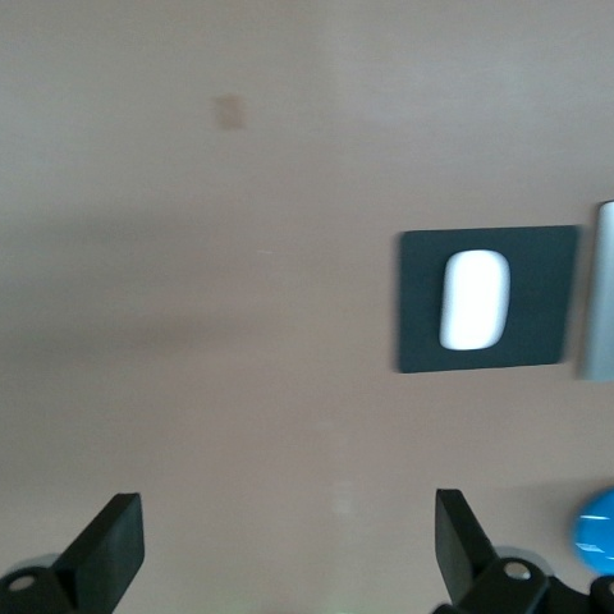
**Is the mouse left or right of the robot hand? Reply in plain English.**
The mouse lies to the gripper's right.

**would 30 inches of forward travel leave the gripper short of the mouse**
Nope.

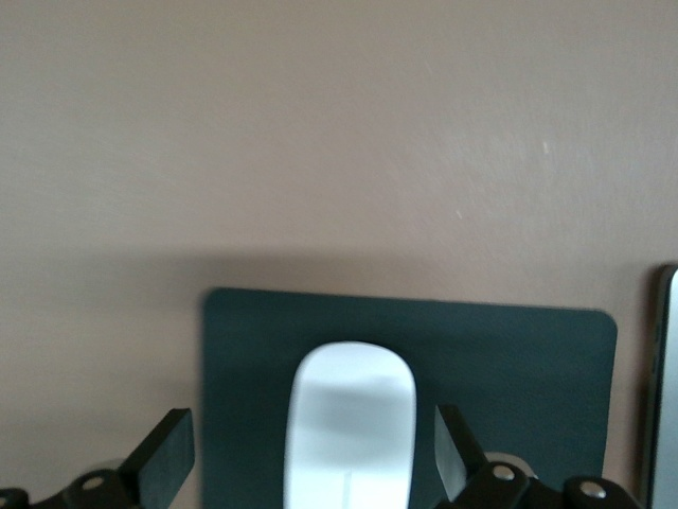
**Is the phone left or right of the robot hand? Reply in plain English.**
The phone lies to the gripper's right.

**would 2 inches of forward travel leave the gripper short of the phone**
Nope.

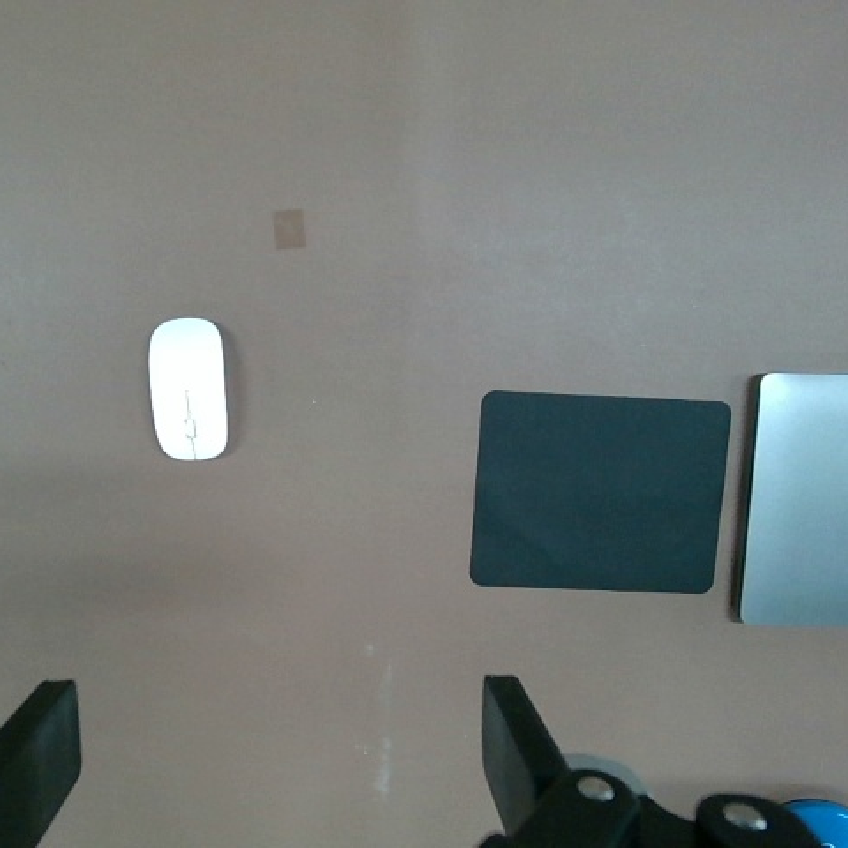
**Is the mouse left or right of the robot hand? Reply in plain English.**
The mouse lies to the gripper's left.

**would 20 inches of forward travel leave the gripper short of the mouse**
Nope.

